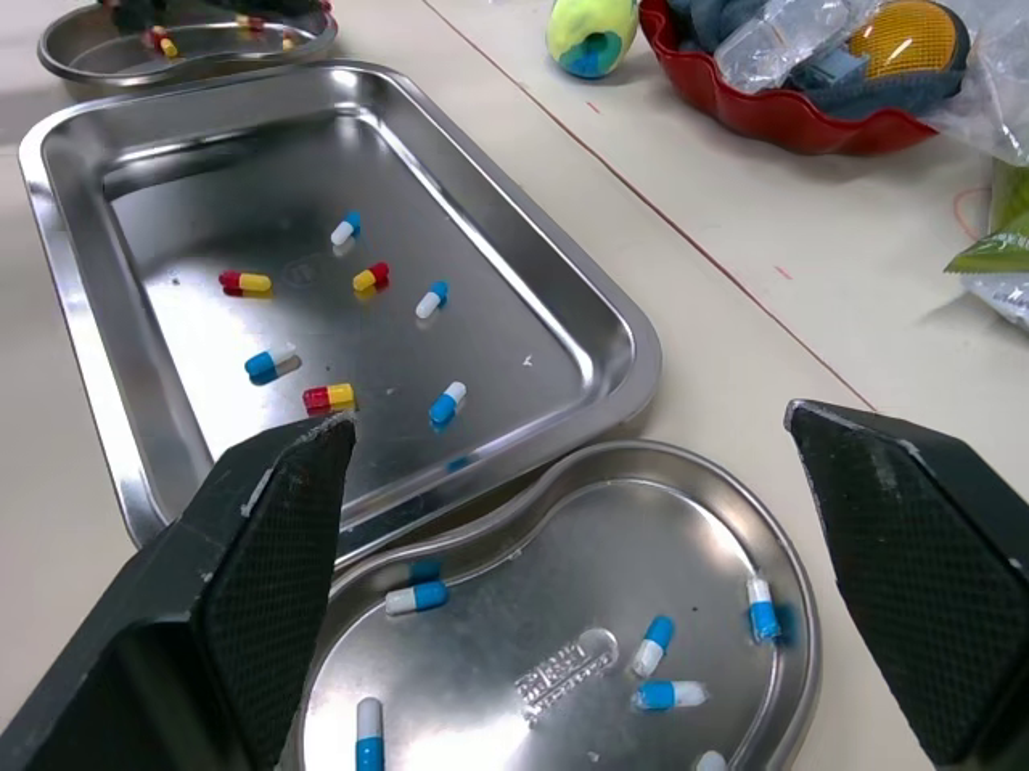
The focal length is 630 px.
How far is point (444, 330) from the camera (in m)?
0.286
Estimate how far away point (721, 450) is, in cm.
25.4
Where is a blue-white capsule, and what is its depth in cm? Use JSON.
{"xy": [420, 598], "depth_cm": 20.1}
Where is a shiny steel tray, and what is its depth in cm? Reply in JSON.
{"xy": [169, 188], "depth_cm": 33.0}
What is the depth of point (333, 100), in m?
0.387
